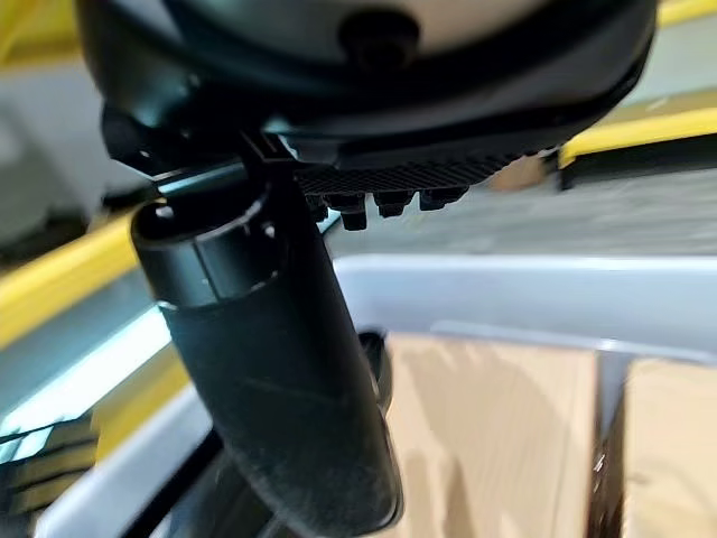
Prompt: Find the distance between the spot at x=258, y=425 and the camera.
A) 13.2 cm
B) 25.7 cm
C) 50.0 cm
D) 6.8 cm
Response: D

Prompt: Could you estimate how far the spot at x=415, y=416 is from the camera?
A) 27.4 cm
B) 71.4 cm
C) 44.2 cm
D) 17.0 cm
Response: A

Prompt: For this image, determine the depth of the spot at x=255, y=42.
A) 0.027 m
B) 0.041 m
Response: B

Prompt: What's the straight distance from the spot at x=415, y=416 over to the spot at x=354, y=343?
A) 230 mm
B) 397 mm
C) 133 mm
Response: A

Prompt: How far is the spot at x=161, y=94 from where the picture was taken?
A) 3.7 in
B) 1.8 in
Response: B

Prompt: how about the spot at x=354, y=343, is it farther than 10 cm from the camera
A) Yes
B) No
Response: B

